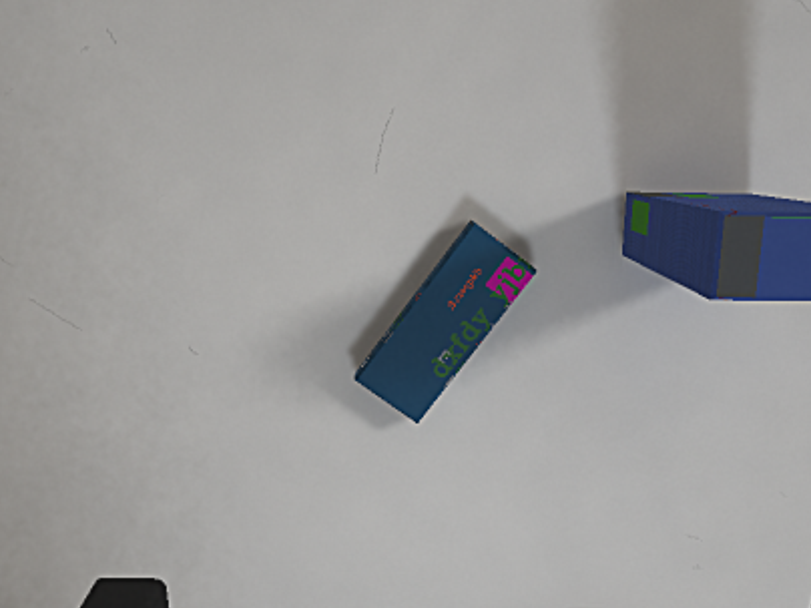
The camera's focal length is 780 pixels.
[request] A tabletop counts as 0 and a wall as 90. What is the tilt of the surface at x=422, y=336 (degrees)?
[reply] 0 degrees.
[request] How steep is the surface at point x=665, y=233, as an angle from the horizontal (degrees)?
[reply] 90 degrees.
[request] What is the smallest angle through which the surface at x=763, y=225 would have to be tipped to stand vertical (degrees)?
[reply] 87 degrees.
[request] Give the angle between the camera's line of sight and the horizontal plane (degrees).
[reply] 79 degrees.
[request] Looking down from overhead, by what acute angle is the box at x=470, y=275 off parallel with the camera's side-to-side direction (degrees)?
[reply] 54 degrees.
